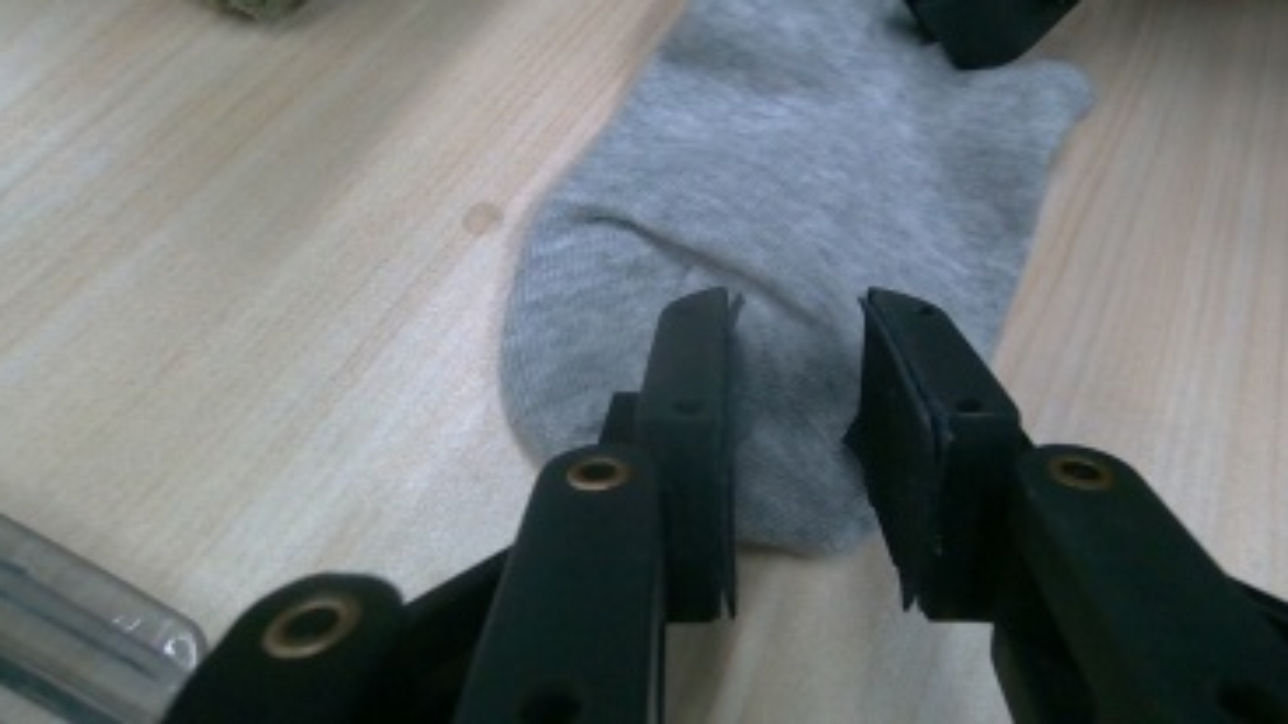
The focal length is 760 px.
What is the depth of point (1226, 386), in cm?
13.5
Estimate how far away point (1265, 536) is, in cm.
12.3
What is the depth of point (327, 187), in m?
0.119
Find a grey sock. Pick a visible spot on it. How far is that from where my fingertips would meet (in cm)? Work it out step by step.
Where the fingertips would meet: at (790, 354), depth ~ 11.4 cm
Grey sock: at (810, 173), depth ~ 12.1 cm
Forward = object depth - fingertip depth = 12.1 - 11.4 = 0.7 cm
Right of the fingertips ~ 0.4 cm
Down from the fingertips ~ -2.8 cm
Distance = sqrt(forward**2 + right**2 + down**2) = sqrt(0.7**2 + 0.4**2 + (-2.8)**2) = 2.9 cm
